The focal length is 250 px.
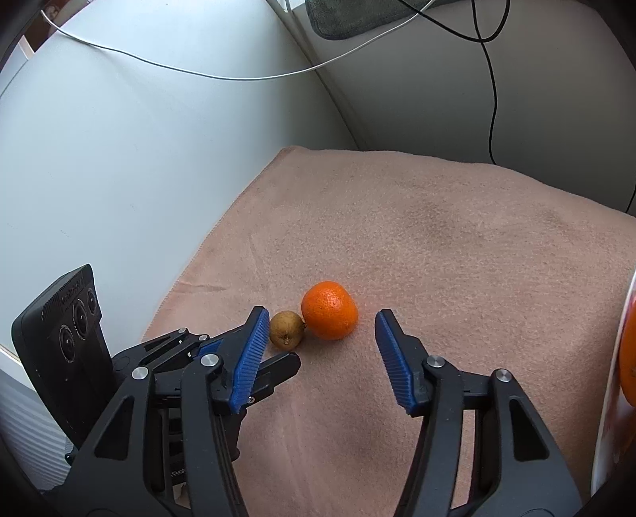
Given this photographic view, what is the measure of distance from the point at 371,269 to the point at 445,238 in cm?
5.6

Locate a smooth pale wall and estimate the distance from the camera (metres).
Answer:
(139, 139), 0.194 metres

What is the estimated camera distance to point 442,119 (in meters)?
0.275

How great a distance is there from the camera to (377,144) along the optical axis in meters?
0.411

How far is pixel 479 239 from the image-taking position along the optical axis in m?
0.137

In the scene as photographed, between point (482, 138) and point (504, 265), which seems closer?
point (504, 265)

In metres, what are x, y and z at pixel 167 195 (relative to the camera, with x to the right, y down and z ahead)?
(-0.177, -0.065, 0.242)

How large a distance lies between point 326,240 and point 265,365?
115 mm

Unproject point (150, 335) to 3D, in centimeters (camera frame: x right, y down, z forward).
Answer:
(-22.1, 10.9, 25.0)

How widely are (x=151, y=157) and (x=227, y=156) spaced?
10.1 cm

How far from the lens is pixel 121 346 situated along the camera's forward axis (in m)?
0.227

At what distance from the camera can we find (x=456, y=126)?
266 mm

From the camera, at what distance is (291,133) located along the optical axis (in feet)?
1.117

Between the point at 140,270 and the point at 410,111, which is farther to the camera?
the point at 410,111

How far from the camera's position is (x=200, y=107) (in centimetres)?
23.3

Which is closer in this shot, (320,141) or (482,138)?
(482,138)

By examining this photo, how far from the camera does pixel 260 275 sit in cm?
22.1

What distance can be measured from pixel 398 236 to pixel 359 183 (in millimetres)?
74
